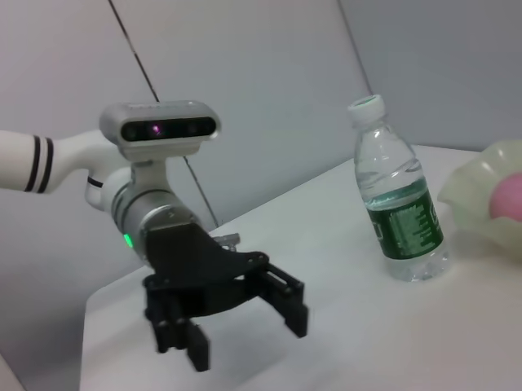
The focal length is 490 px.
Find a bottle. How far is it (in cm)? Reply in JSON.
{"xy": [398, 204], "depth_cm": 44.0}
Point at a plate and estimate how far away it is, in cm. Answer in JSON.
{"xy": [481, 191], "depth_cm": 51.3}
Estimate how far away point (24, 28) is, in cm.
73.6
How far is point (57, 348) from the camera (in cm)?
85.3
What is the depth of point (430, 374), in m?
0.360
